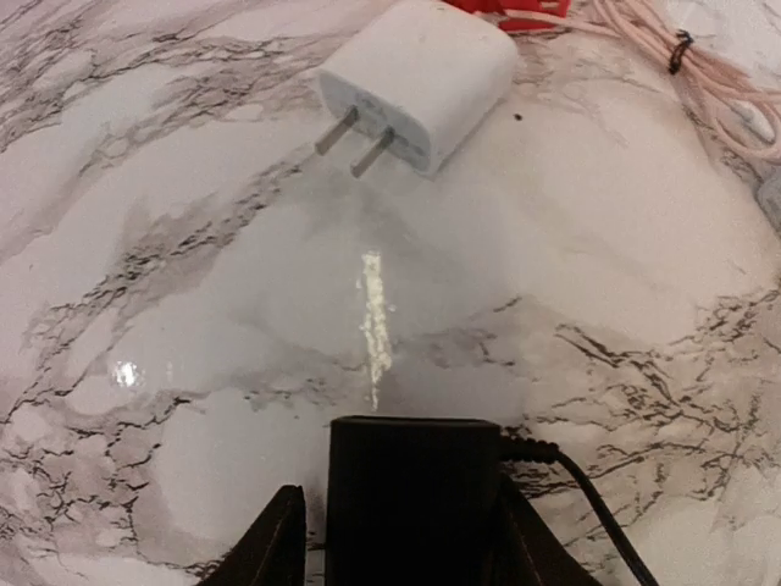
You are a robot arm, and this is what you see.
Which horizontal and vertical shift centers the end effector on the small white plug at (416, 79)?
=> right: 0.008 meters / up: 0.093 meters
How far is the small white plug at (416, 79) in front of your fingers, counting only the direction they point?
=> roughly 0.049 meters
